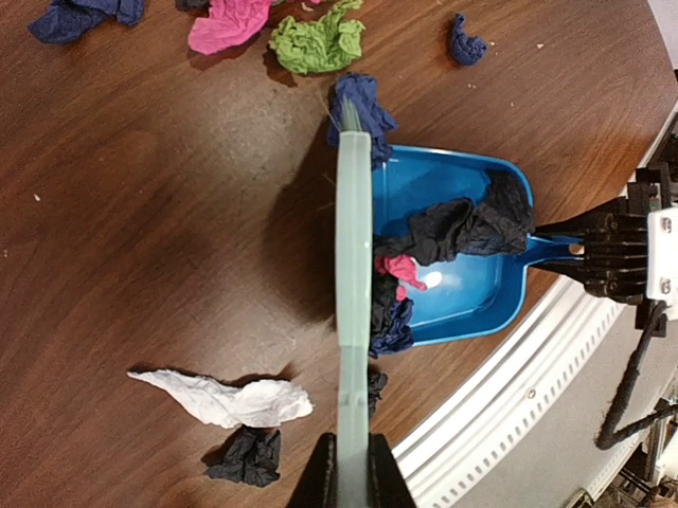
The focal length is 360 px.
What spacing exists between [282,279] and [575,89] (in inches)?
12.22

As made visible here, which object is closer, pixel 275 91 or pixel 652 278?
pixel 652 278

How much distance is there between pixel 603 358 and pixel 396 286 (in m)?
0.33

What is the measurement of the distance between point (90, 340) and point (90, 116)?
12.5 cm

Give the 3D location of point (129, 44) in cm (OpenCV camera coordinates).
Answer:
(-11.9, -12.0, 14.4)

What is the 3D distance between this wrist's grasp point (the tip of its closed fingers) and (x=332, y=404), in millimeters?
140

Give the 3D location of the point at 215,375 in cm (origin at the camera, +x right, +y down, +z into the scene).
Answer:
(-7.9, 6.6, 19.6)

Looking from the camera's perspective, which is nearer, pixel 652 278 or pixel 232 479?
pixel 652 278

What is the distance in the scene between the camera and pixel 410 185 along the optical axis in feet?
0.69

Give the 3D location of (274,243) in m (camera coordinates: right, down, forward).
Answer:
(-0.041, -0.011, 0.195)

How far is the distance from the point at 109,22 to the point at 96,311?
0.539 ft

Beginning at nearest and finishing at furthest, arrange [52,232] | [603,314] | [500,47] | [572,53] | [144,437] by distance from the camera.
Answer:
[52,232] → [144,437] → [500,47] → [572,53] → [603,314]

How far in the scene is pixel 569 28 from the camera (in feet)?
0.81

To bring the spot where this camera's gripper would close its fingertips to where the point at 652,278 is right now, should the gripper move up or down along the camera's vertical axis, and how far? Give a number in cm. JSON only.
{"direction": "up", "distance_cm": 4.7}

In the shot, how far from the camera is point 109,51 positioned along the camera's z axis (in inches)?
5.55

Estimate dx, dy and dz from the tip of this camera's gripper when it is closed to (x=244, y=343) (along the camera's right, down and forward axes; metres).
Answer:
(-0.062, -0.007, 0.106)

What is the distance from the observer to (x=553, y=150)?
0.847 feet

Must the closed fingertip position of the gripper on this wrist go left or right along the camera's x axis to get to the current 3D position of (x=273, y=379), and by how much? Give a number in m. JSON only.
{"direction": "left", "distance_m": 0.047}

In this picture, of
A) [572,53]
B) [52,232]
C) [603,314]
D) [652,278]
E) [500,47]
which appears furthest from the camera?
[603,314]

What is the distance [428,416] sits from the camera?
0.849 ft

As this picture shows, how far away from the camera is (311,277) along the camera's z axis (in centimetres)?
20.6

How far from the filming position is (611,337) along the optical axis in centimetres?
34.1

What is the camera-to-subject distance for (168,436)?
191mm

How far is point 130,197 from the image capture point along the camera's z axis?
6.40 inches

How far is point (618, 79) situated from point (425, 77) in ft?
0.92

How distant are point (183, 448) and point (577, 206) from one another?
0.37 metres
